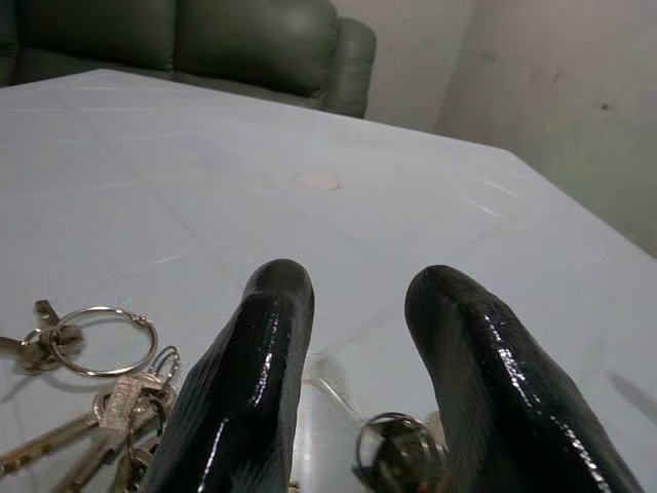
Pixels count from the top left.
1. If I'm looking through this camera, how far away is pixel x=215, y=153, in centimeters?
45.0
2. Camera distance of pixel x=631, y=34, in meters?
0.851
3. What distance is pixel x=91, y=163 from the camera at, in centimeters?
35.7
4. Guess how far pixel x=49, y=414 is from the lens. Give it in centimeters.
15.2
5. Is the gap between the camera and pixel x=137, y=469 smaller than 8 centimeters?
No.
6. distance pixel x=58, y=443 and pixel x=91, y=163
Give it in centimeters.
27.9
